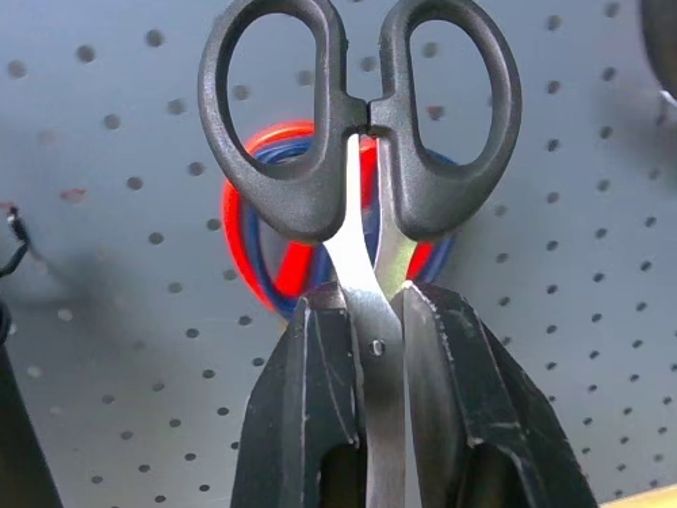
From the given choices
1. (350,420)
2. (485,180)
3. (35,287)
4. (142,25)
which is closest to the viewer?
(350,420)

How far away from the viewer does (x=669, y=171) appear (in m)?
0.23

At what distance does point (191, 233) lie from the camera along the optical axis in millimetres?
218

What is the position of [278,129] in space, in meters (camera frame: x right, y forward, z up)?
(-0.023, 0.202, 0.047)

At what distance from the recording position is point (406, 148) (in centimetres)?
9.8

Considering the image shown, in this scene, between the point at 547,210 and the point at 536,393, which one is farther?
the point at 547,210

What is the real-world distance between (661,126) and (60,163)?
244 millimetres

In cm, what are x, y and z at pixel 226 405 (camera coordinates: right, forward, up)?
(-5.5, 26.3, -7.5)

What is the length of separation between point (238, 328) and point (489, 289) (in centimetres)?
11.7

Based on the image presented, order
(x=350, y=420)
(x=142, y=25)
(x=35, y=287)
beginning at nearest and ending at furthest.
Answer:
(x=350, y=420) → (x=142, y=25) → (x=35, y=287)

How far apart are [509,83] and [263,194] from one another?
0.168 feet

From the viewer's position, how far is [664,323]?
275mm

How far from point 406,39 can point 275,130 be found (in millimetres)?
106

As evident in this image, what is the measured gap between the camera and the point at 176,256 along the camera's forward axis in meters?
0.22

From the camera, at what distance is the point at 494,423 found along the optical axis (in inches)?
2.63

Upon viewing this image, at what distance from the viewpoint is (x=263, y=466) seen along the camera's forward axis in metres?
0.06

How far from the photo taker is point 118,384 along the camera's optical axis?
25.0cm

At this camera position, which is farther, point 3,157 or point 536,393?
point 3,157

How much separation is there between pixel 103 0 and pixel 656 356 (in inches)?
12.08

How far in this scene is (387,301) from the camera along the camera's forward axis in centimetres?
9.7

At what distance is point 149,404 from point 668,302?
0.26 meters

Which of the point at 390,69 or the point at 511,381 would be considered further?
the point at 390,69

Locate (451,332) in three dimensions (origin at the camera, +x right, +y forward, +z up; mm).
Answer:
(17, 81, -12)
